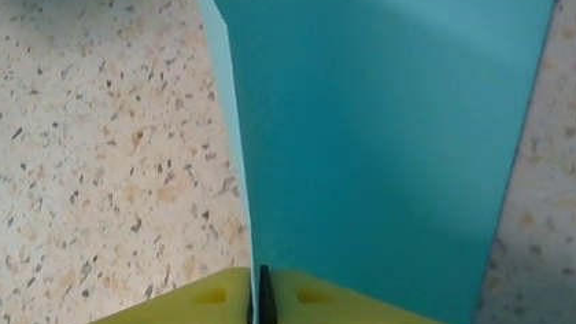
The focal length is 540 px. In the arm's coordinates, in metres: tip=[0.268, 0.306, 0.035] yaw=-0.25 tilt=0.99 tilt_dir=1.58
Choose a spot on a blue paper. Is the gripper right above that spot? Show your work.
Blue paper: at (377, 35)
Where the gripper would land: (306, 311)
Gap right in the picture ~ 0.023 m
Gap up in the picture ~ 0.063 m
Picture right, in the arm's axes = (cos(yaw), sin(yaw)) = (cos(-0.25), sin(-0.25)) = (0.969, -0.247)
Picture up, in the arm's axes = (-sin(yaw), cos(yaw)) = (0.247, 0.969)
Move = gap right * picture right + gap up * picture up = 0.023 * (0.969, -0.247) + 0.063 * (0.247, 0.969) = (0.038, 0.055) m
Target = tip + move = (0.268, 0.306) + (0.038, 0.055) = (0.306, 0.361) m
Distance to move = sqrt(0.038**2 + 0.055**2) = 0.067 m
Lined up (within 0.02 m)? 0.067 >= 0.02, so no
